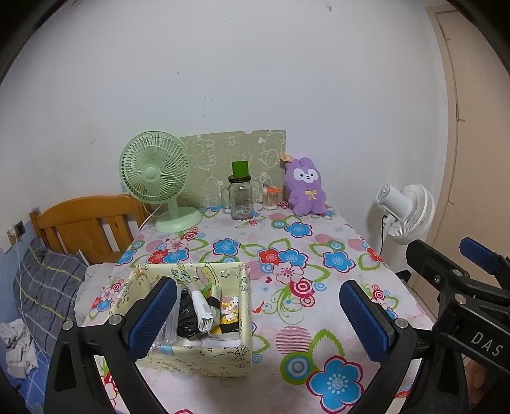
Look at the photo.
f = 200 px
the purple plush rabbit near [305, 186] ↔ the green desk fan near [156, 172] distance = 18in
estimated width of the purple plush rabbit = 5in
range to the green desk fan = 18in
